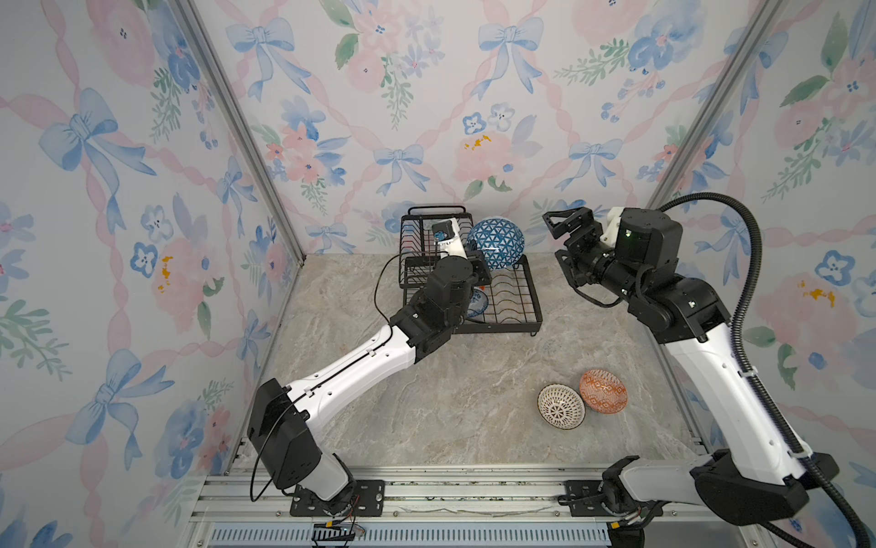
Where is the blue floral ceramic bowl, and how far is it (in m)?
(478, 302), 1.052 m
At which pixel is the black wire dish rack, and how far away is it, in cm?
(513, 305), 108.6 cm
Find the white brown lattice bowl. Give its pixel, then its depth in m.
(559, 405), 0.875 m
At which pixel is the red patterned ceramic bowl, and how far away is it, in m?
(604, 392), 0.900 m
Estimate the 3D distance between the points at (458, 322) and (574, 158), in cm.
68.6
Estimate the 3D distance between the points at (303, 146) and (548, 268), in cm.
85.8
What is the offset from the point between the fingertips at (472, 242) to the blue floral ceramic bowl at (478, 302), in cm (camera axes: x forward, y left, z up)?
34.2, -4.8, -13.8
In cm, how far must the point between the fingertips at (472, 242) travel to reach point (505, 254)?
7.4
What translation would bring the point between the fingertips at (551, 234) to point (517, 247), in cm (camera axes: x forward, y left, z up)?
6.0, 5.0, -1.7
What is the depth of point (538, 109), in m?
0.879
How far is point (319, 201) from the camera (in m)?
1.086
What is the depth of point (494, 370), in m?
0.955
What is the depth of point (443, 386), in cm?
92.4
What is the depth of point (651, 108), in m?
0.866
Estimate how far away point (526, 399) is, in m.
0.905
